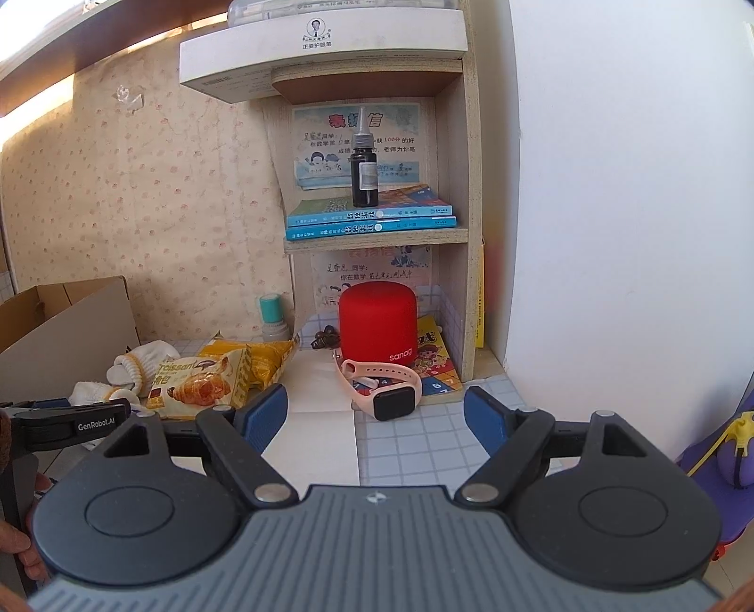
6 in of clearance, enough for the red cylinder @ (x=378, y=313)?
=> Yes
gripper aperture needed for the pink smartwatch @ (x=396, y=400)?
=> Roughly 3 in
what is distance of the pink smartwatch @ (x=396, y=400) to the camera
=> Roughly 12 in
